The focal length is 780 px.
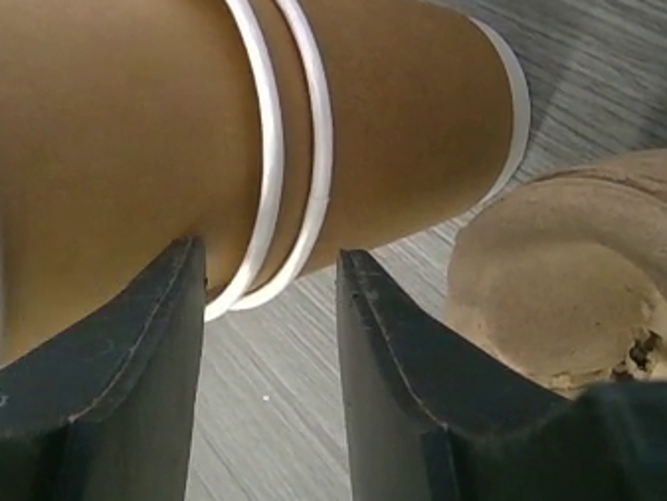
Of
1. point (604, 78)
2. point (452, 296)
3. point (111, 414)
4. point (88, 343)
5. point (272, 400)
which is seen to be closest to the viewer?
point (111, 414)

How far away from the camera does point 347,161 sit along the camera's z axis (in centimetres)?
16.3

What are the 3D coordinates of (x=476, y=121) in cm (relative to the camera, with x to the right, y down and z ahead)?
(3.6, -3.3, 19.8)

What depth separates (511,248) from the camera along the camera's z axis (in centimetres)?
14.1

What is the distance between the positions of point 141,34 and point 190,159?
2.5 cm

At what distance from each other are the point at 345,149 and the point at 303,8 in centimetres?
3.1

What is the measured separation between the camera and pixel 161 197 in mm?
135

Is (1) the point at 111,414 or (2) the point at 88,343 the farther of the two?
(2) the point at 88,343

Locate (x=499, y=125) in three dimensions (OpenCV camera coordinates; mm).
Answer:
(44, -33, 207)

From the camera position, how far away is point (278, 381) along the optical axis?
1.104 feet

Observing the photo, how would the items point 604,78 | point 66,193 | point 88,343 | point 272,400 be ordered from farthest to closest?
point 272,400 → point 604,78 → point 66,193 → point 88,343

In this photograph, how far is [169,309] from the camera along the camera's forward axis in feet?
0.35

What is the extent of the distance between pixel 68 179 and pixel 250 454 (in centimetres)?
26.2

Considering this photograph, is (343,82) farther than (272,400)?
No

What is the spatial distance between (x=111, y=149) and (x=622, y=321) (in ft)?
0.35

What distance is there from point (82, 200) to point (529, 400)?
0.256 feet

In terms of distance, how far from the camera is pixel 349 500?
1.027 feet

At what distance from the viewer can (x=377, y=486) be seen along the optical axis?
9.1 cm

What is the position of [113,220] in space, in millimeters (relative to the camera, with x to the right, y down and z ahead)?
(-37, -5, 129)

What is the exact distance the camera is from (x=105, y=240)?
0.13 m

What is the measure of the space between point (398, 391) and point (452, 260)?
0.238 ft

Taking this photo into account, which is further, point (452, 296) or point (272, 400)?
point (272, 400)

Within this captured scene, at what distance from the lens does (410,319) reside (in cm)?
10.6
